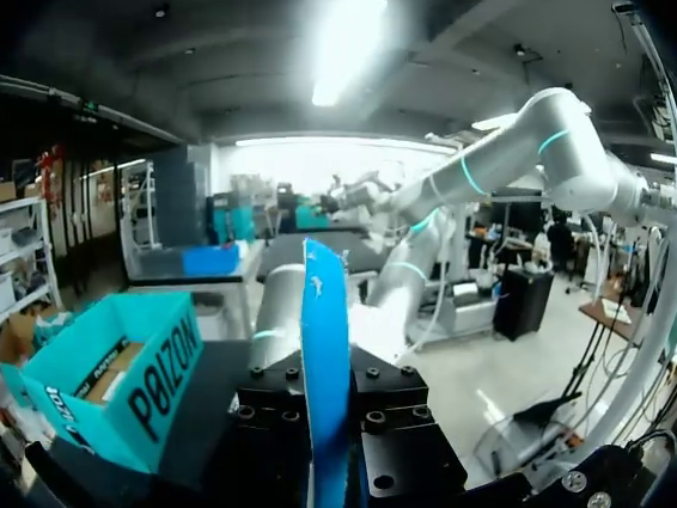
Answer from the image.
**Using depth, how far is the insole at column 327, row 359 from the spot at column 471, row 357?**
Between the insole at column 327, row 359 and the spot at column 471, row 357, the distance is 6.4 ft.

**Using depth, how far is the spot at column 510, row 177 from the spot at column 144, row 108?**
Between the spot at column 510, row 177 and the spot at column 144, row 108, the distance is 14.3 ft.

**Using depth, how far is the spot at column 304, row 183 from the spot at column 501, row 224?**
Between the spot at column 304, row 183 and the spot at column 501, row 224, the distance is 13.0 ft.

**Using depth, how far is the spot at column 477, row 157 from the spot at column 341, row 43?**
Between the spot at column 477, row 157 and the spot at column 341, row 43, the distance is 6.4 ft.

